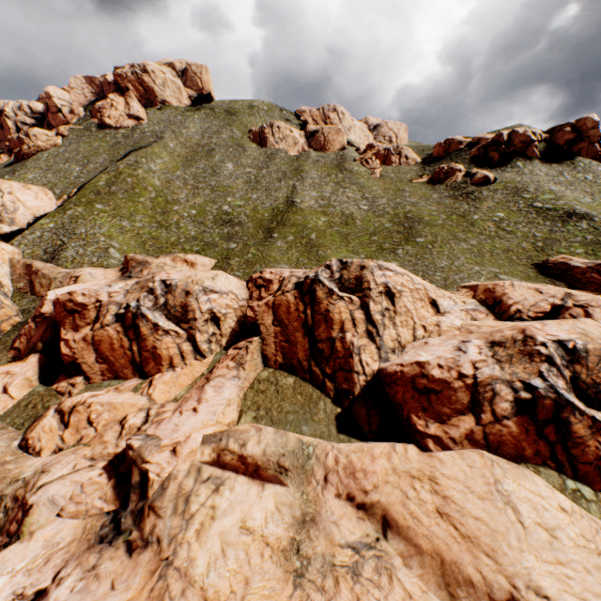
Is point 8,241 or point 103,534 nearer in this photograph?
point 103,534

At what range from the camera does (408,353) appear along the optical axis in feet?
78.8

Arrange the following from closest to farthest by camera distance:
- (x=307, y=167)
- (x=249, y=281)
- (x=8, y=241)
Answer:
(x=249, y=281) → (x=8, y=241) → (x=307, y=167)

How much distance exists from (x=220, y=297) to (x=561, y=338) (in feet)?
85.9

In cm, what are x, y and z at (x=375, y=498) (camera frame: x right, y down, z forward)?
(391, 1036, 1575)

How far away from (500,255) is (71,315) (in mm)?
47323

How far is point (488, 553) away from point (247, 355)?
1887 centimetres

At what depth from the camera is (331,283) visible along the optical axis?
2716 cm

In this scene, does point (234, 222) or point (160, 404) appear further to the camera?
point (234, 222)

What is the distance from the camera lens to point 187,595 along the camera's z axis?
12.0 meters

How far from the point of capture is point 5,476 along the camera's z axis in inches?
753

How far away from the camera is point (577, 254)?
35531 millimetres

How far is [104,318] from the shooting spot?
2650 centimetres

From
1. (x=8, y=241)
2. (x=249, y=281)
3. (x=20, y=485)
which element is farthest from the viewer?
(x=8, y=241)

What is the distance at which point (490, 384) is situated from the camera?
58.9ft

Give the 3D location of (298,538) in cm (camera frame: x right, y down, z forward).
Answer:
(-11, 1133, 1430)

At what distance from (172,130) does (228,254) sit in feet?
177

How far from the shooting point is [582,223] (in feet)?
130

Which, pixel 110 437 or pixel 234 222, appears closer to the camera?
pixel 110 437

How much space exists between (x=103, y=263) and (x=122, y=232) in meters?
7.94

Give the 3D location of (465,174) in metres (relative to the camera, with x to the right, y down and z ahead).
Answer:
(30.66, -23.50, 55.91)

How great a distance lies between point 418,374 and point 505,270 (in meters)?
23.8

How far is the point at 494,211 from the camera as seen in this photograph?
46.0m
